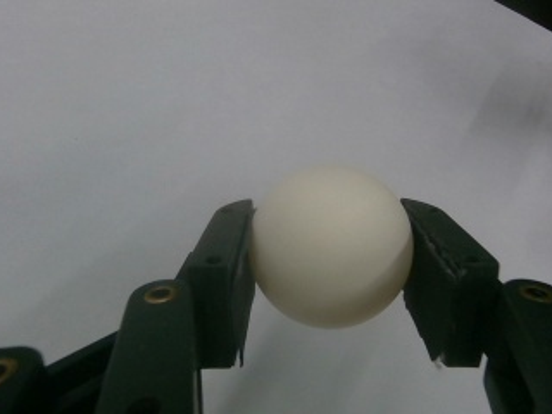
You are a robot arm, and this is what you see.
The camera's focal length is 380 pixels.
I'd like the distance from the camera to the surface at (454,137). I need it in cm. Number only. 25.0
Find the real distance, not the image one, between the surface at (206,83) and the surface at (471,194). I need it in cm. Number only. 17.4
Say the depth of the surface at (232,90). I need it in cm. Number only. 22.8
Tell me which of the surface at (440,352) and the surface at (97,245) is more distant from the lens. surface at (97,245)
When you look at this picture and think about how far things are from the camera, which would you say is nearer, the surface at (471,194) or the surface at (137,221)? surface at (137,221)
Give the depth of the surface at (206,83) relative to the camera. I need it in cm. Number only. 22.6
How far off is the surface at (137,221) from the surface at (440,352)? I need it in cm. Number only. 13.7
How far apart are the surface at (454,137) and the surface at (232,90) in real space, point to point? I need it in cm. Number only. 15.2
